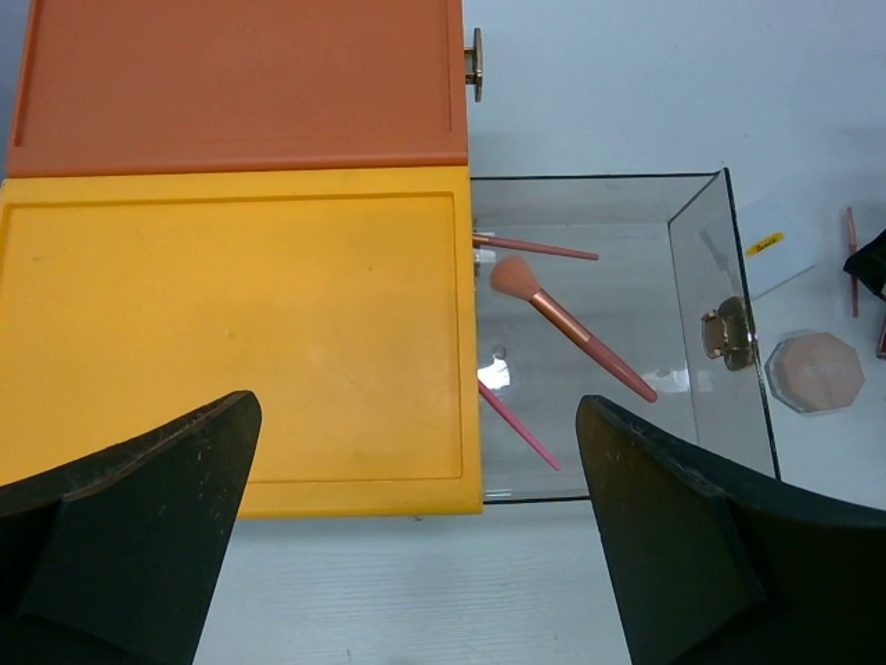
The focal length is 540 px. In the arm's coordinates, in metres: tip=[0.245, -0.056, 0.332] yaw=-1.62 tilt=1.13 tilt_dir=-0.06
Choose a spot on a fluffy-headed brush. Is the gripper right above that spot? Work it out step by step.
Fluffy-headed brush: at (568, 326)
Spot straight below the gripper: (423, 431)
Error right in the picture: about 0.080 m
Error up in the picture: about 0.063 m
Picture right, in the arm's axes = (cos(yaw), sin(yaw)) = (cos(-1.62), sin(-1.62)) = (-0.049, -0.999)
Picture up, in the arm's axes = (-sin(yaw), cos(yaw)) = (0.999, -0.049)
Move = error right * picture right + error up * picture up = 0.080 * (-0.049, -0.999) + 0.063 * (0.999, -0.049) = (0.059, -0.083) m
Goal = tip + move = (0.245, -0.056) + (0.059, -0.083) = (0.304, -0.139) m
Distance to move = sqrt(0.059^2 + (-0.083)^2) = 0.102 m
Lined up (within 0.02 m)? 0.102 >= 0.02, so no
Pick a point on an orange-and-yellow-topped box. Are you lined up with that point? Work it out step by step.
Orange-and-yellow-topped box: at (237, 317)
Spot straight below the gripper: (423, 431)
Error right in the picture: about -0.088 m
Error up in the picture: about 0.052 m
Picture right, in the arm's axes = (cos(yaw), sin(yaw)) = (cos(-1.62), sin(-1.62)) = (-0.049, -0.999)
Picture up, in the arm's axes = (-sin(yaw), cos(yaw)) = (0.999, -0.049)
Move = error right * picture right + error up * picture up = -0.088 * (-0.049, -0.999) + 0.052 * (0.999, -0.049) = (0.056, 0.085) m
Goal = tip + move = (0.245, -0.056) + (0.056, 0.085) = (0.301, 0.029) m
Distance to move = sqrt(0.056^2 + 0.085^2) = 0.102 m
Lined up (within 0.02 m)? 0.102 >= 0.02, so no
